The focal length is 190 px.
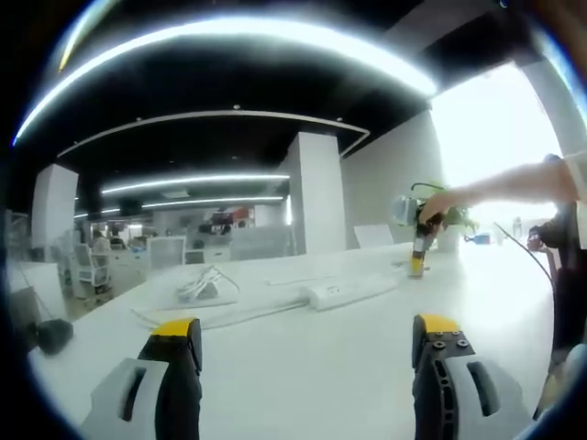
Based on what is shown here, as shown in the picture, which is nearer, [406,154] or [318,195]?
[406,154]

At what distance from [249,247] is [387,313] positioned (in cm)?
117.8

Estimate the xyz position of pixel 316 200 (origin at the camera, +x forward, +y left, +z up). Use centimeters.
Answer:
(302.8, -24.0, 46.5)

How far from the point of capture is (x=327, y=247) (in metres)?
3.064

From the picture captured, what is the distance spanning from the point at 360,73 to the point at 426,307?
2.472 metres

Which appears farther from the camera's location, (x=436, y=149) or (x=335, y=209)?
(x=335, y=209)

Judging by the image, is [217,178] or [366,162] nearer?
[366,162]

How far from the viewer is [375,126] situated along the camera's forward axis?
2850mm

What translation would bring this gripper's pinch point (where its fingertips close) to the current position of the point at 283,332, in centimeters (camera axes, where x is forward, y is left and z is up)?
(12.3, 2.3, -9.5)

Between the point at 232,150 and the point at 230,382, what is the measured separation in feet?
12.688

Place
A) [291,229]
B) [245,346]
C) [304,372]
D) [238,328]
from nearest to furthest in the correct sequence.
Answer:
[304,372], [245,346], [238,328], [291,229]

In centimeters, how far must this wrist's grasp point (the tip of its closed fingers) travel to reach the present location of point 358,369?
10.9

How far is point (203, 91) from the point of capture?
1.723m

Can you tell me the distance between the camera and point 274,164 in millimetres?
4245

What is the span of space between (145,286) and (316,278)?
553 millimetres

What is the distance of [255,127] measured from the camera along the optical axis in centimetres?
277.0

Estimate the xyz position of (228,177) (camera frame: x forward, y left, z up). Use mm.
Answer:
(4323, 1748, 1261)

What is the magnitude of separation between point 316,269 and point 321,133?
9.903 ft

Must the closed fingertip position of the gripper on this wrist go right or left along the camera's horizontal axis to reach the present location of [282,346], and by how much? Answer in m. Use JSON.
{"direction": "left", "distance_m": 0.022}

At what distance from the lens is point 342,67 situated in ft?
5.215

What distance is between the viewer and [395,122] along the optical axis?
8.077 feet

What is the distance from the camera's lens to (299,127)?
289.5cm

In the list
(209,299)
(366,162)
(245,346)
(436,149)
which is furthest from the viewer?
(366,162)

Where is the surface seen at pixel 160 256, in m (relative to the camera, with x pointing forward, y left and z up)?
(1.439, 1.297, -0.242)

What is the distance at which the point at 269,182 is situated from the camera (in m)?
4.803

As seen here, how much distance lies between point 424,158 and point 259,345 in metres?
2.785

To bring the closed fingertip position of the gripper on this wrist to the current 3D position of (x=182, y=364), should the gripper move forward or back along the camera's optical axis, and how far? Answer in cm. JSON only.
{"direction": "back", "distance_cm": 7.0}
